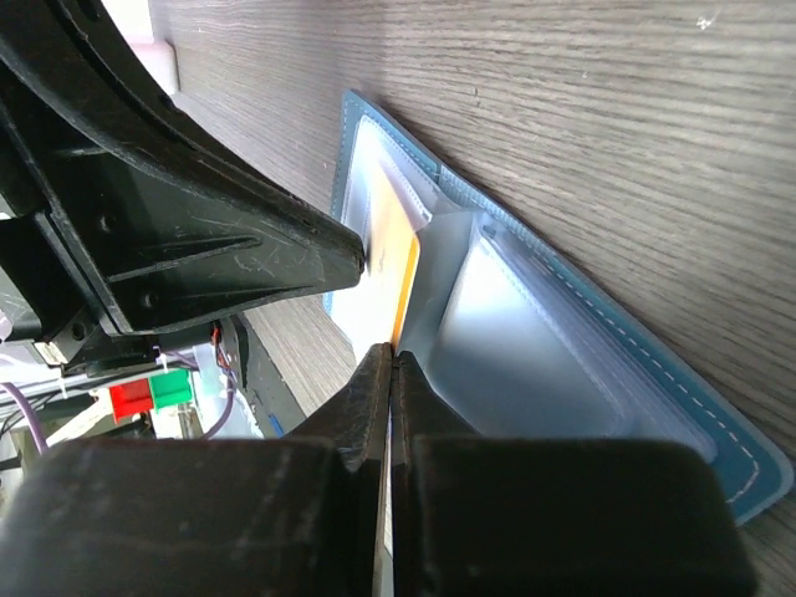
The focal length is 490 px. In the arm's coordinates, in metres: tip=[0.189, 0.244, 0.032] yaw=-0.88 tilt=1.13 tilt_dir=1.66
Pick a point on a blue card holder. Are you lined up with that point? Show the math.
Blue card holder: pixel (753, 472)
Where the gripper would land if it went straight down: (442, 344)
Offset right in the image ~ 0.091 m
Offset up in the image ~ 0.013 m, ignoring height (the point only appears below the landing spot because of the viewpoint)
Image right, in the arm's axes = (cos(yaw), sin(yaw)) = (cos(-0.88), sin(-0.88)) = (0.637, -0.771)
Image up, in the arm's axes = (-sin(yaw), cos(yaw)) = (0.771, 0.637)
Move = offset right * image right + offset up * image up = 0.091 * (0.637, -0.771) + 0.013 * (0.771, 0.637) = (0.068, -0.062) m
Goal = tip + move = (0.189, 0.244) + (0.068, -0.062) = (0.257, 0.182) m
Length of the move = sqrt(0.068**2 + (-0.062)**2) = 0.092 m
Lined up (within 0.02 m)? 0.092 >= 0.02, so no
